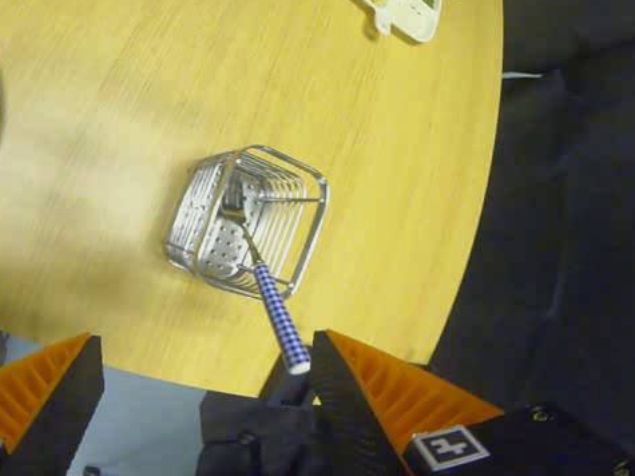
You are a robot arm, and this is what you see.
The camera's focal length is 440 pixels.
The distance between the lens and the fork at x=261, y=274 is 0.260m.
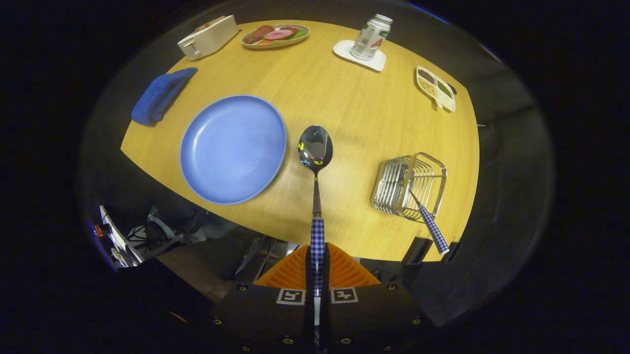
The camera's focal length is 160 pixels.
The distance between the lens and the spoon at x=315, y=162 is 0.176m.
